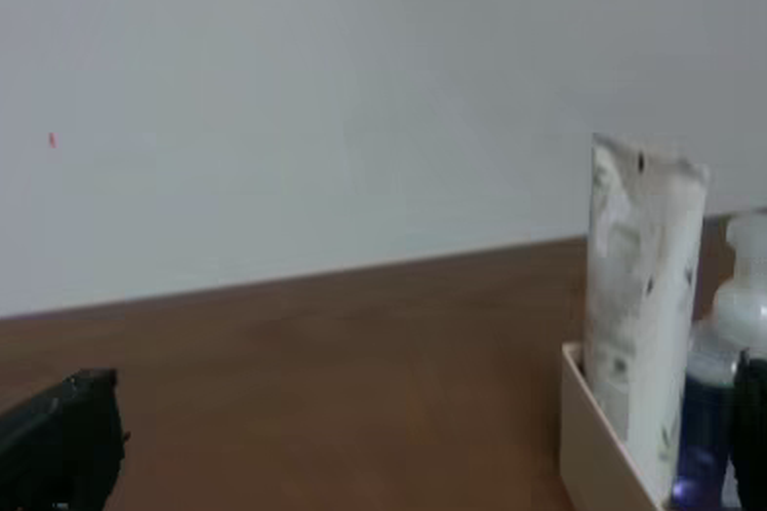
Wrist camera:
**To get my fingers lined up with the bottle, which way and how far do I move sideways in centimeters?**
17.0 centimetres to the right

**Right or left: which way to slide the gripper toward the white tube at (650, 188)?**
Right

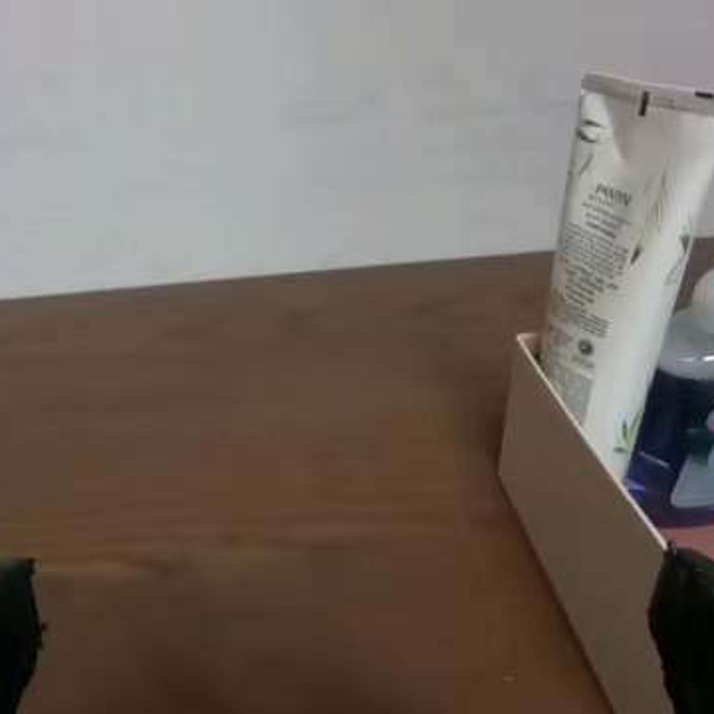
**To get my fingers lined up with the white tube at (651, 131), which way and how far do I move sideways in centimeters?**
11.7 centimetres to the right

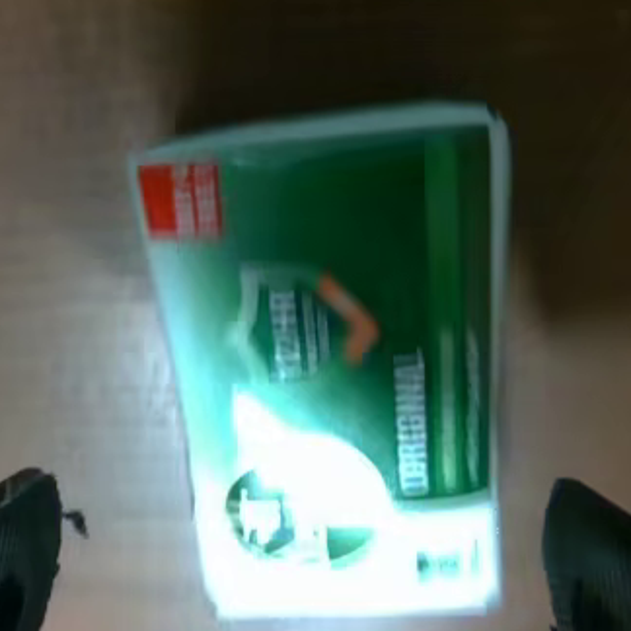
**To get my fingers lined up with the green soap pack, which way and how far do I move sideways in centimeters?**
0.4 centimetres to the right

